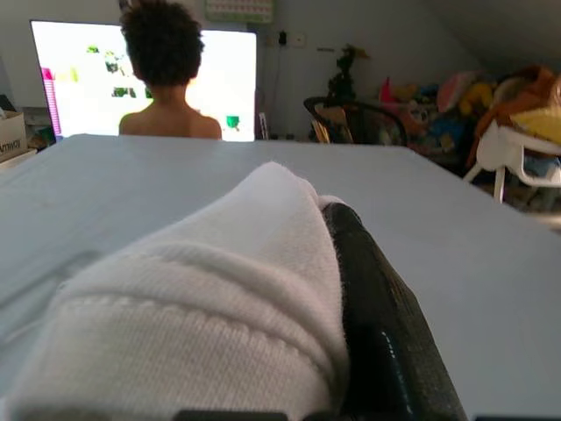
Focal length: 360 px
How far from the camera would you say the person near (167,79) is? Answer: about 91cm
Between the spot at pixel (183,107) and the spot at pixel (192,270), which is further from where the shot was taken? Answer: the spot at pixel (183,107)
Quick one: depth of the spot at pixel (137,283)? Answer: about 7cm
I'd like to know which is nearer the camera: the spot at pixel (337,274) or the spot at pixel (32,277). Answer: the spot at pixel (337,274)
